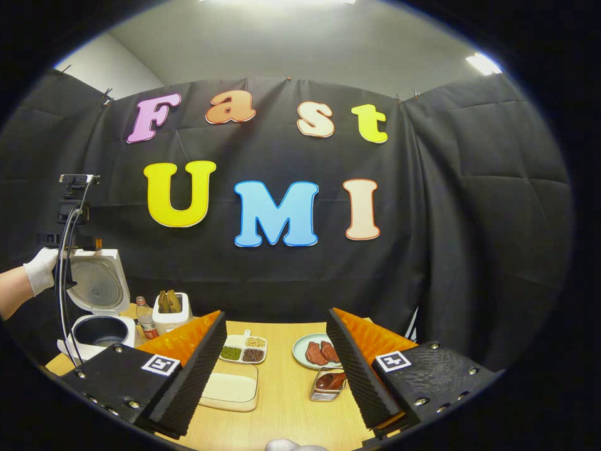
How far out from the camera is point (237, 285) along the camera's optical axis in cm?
76.9

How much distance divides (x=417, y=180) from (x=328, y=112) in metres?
0.603

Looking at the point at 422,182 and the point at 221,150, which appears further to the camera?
the point at 422,182

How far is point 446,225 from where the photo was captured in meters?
0.767

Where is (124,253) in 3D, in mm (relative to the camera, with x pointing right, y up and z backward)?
(-772, -139, -634)

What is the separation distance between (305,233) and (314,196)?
0.179 m

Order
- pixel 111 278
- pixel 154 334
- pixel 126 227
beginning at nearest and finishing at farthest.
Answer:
pixel 111 278 < pixel 154 334 < pixel 126 227

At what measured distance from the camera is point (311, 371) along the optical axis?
448mm

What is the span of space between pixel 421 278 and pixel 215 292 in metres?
0.976

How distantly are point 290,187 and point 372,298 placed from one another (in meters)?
0.695

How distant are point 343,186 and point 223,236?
56.4cm

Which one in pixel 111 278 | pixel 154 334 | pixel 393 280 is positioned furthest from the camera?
pixel 393 280

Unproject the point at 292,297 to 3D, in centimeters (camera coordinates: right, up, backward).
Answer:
(-2.7, -35.2, -81.6)

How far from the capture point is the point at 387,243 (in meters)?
0.901

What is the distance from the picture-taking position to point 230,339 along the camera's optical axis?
1.849ft

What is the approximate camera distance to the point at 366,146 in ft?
2.971

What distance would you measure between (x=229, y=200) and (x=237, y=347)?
0.624 metres

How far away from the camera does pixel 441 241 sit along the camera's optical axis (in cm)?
77.5

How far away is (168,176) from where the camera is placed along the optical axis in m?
0.680

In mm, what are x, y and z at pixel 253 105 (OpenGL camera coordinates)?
(-199, 643, -773)

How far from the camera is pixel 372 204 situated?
89.1cm

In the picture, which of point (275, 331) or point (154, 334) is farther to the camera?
point (275, 331)

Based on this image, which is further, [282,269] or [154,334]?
[282,269]
